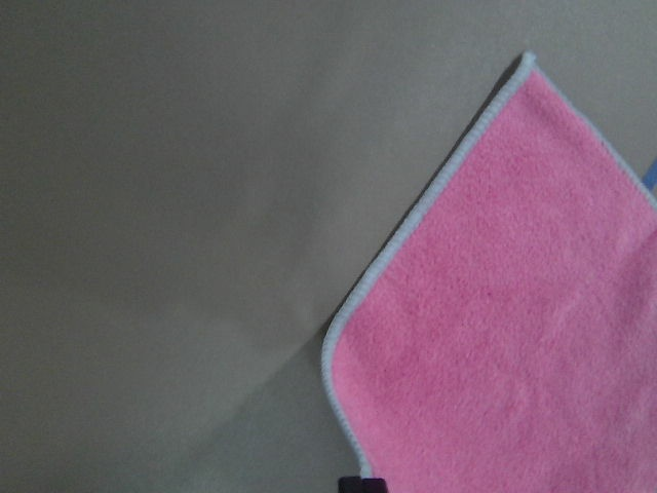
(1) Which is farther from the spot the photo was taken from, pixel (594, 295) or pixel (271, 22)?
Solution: Pixel (594, 295)
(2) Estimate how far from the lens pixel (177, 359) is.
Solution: Approximately 7.9 in
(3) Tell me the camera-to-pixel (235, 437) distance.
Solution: Approximately 8.4 in
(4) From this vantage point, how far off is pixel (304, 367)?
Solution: Approximately 8.6 in
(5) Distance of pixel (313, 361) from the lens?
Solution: Approximately 8.6 in
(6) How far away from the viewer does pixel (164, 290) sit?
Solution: Approximately 7.7 in
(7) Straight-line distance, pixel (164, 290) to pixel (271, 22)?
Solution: Approximately 4.6 in
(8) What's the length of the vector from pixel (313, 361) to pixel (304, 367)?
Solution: Approximately 0.2 in
